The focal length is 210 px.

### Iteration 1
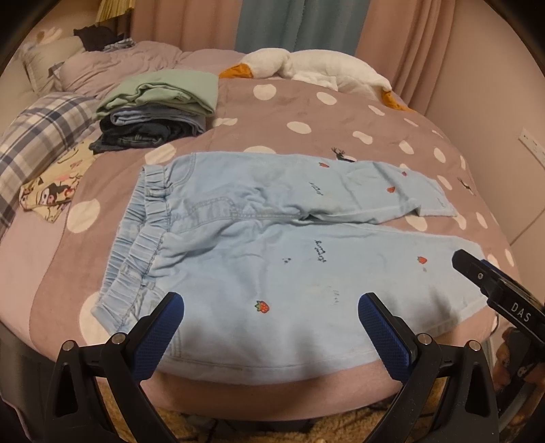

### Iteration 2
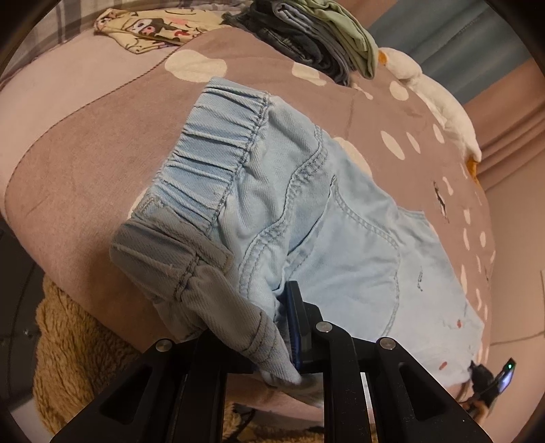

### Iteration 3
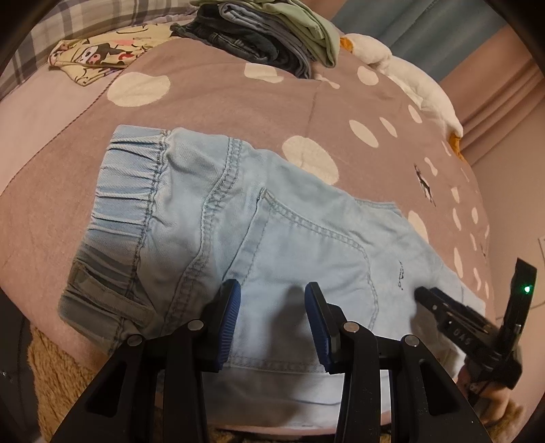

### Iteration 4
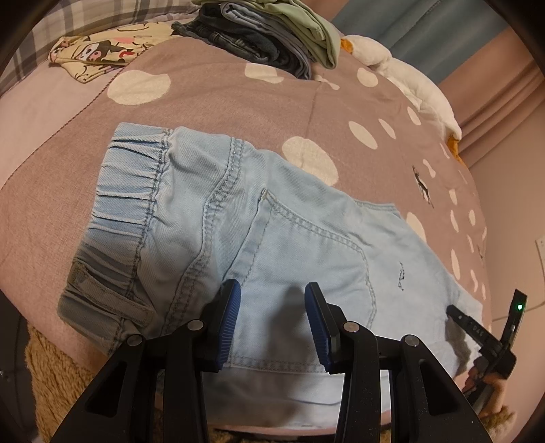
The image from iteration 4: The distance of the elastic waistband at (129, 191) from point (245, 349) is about 9.8 centimetres.

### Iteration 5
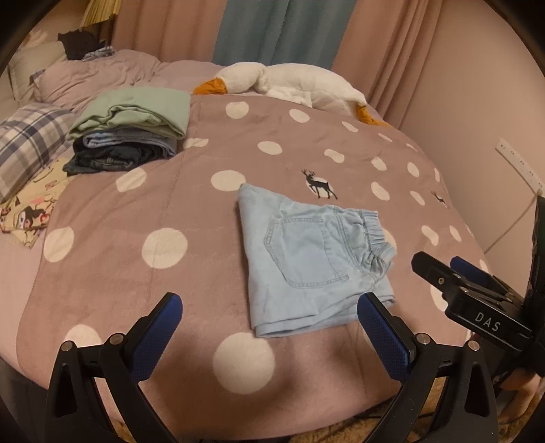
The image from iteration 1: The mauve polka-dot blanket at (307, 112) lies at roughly 53.5 centimetres from the camera.
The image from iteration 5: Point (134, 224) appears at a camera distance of 27.3 centimetres.
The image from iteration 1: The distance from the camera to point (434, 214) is 37.0 centimetres.
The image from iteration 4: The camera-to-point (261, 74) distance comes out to 24.8 centimetres.
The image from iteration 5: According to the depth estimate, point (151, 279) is 22.9 centimetres from the camera.
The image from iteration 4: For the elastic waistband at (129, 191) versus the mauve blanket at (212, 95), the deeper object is the mauve blanket.
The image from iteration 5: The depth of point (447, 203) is 64.4 centimetres.
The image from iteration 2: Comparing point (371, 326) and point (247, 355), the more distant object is point (371, 326).
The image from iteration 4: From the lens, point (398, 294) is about 17.5 centimetres away.
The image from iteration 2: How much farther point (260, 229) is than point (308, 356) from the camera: 3.3 centimetres.
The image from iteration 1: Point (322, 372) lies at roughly 17.4 centimetres from the camera.
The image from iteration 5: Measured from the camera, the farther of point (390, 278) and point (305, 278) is point (390, 278).
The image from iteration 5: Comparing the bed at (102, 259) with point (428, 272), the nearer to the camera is point (428, 272).
